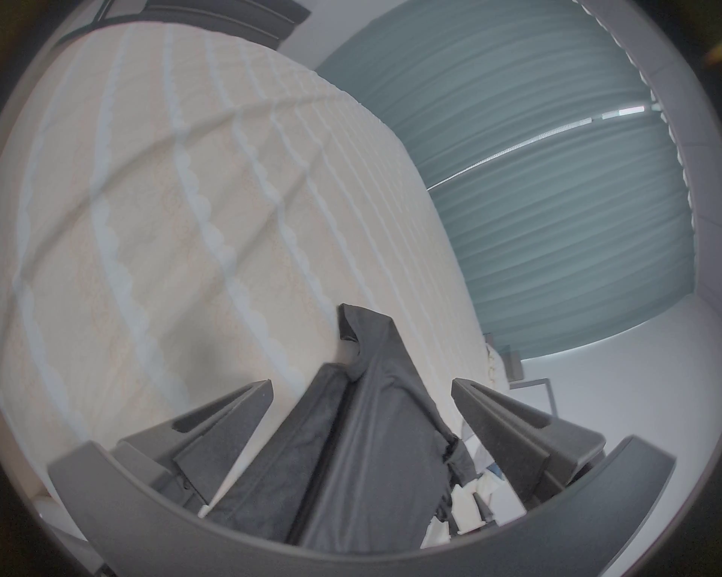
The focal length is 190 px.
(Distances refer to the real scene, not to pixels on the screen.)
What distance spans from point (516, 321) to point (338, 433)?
1789mm

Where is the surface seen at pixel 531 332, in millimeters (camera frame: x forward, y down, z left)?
(1312, 381, -1465)

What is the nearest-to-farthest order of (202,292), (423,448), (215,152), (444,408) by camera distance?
1. (202,292)
2. (215,152)
3. (423,448)
4. (444,408)

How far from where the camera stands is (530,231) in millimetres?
1068

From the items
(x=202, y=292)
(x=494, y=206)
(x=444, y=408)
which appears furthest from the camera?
(x=494, y=206)

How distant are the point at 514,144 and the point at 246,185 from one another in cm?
160.2

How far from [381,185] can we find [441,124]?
3.982ft

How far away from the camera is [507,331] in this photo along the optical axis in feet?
4.645

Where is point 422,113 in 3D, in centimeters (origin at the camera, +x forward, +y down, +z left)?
(108.2, -127.0, -45.1)

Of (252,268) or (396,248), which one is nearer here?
(252,268)

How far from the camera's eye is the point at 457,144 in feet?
3.538

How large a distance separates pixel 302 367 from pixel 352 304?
0.324ft

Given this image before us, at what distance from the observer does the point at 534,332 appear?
4.262 feet

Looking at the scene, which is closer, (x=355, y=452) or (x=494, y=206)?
(x=355, y=452)

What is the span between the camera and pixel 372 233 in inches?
12.78

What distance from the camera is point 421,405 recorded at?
0.934 feet

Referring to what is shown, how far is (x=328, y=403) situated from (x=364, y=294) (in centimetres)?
14.3

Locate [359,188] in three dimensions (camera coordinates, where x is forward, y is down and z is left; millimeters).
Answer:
(339, -186, 2)

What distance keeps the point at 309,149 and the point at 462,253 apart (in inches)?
55.71

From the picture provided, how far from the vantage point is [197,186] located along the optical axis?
119mm

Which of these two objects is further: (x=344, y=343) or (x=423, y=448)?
(x=423, y=448)

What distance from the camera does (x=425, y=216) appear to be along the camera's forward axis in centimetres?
74.7

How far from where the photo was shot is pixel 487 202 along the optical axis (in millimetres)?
1149
